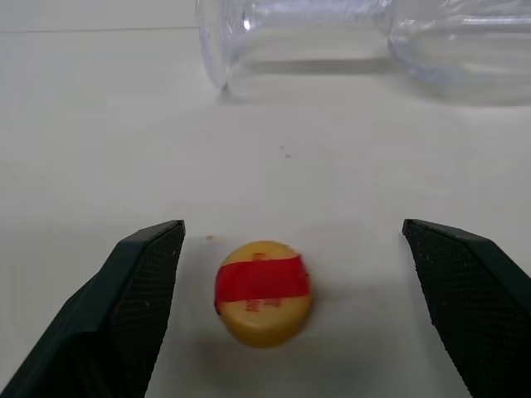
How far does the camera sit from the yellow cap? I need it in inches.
3.6
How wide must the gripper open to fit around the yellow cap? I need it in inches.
1.0
